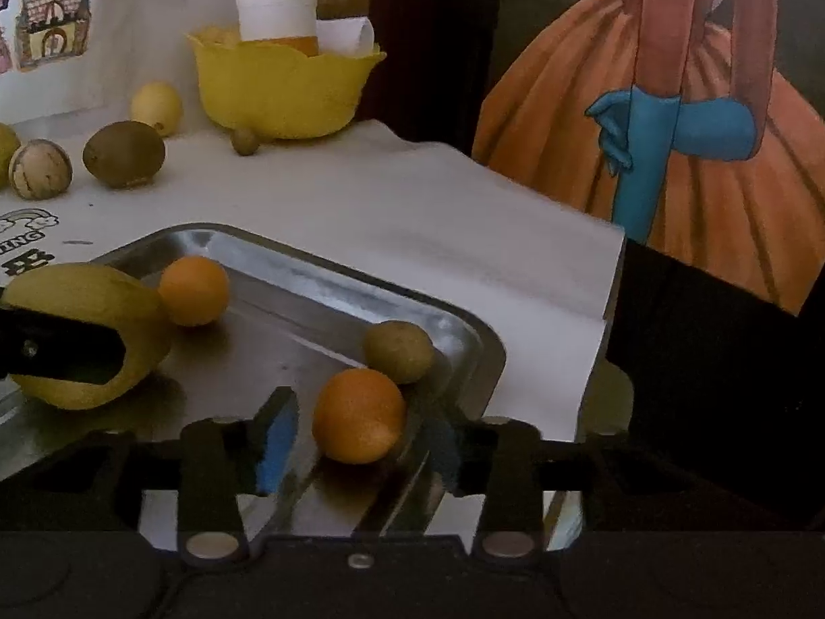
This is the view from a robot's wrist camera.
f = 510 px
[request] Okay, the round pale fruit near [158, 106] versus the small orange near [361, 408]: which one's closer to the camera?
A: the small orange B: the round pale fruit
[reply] A: the small orange
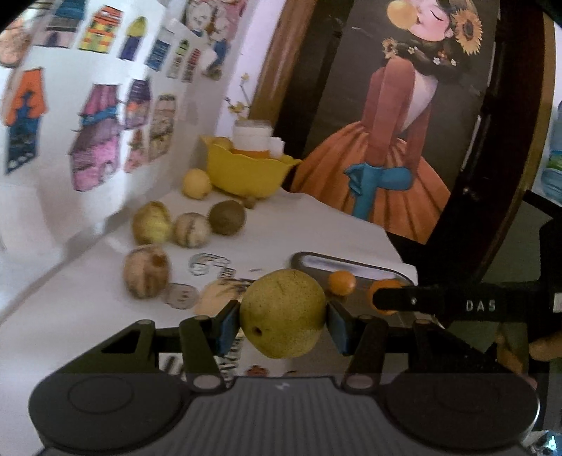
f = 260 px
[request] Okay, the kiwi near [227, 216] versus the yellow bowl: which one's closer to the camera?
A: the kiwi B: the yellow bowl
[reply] A: the kiwi
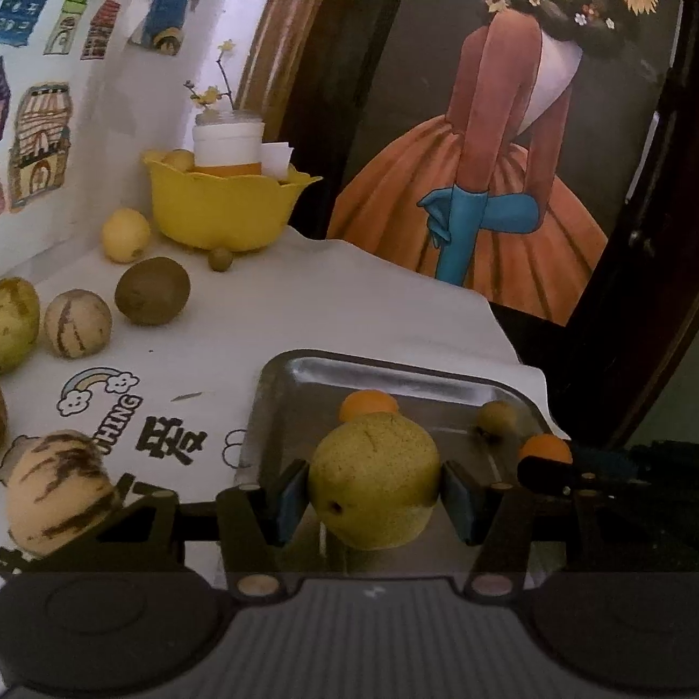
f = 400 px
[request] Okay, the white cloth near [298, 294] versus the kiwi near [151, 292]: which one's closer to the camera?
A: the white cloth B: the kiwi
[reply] B: the kiwi
